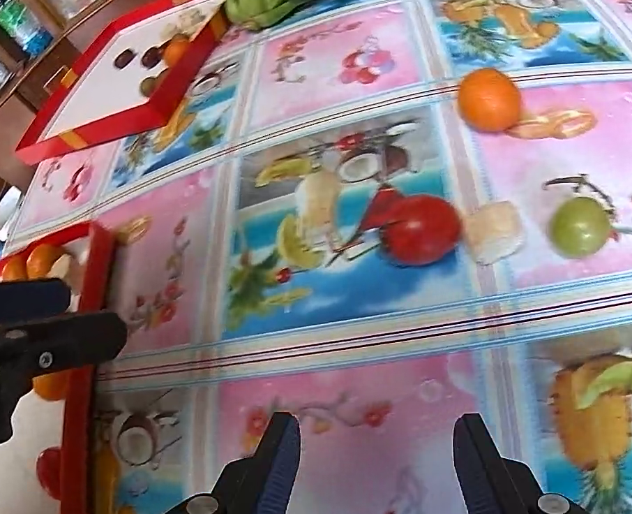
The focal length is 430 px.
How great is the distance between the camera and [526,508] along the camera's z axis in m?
0.07

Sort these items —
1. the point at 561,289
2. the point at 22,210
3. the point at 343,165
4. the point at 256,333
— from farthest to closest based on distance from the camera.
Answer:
1. the point at 22,210
2. the point at 343,165
3. the point at 256,333
4. the point at 561,289

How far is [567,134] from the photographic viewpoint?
199 millimetres

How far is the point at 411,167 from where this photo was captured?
225 mm

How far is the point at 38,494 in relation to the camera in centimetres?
21.7

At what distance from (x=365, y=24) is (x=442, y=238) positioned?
234 mm

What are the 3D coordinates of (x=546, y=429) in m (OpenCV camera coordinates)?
(0.088, 0.065, 0.139)

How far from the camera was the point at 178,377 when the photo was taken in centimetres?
21.9

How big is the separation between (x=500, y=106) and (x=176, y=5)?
0.51m

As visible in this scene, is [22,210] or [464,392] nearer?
[464,392]

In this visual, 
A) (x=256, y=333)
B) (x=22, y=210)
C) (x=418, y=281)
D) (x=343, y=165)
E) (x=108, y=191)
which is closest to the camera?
(x=418, y=281)

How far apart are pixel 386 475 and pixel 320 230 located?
0.13m

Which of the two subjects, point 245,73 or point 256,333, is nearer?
point 256,333

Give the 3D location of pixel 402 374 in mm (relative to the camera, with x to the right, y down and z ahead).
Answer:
(36, 49, 174)

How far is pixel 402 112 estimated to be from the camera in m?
0.25

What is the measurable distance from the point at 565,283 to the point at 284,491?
14.4 centimetres

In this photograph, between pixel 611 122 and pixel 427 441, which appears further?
pixel 611 122

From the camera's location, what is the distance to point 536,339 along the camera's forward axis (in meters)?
0.16

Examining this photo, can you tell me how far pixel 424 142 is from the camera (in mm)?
230

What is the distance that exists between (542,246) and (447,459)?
0.10 metres

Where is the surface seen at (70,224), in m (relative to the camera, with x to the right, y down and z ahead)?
(-0.227, -0.036, 0.351)

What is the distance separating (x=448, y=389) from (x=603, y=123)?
0.565 ft

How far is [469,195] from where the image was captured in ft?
0.67
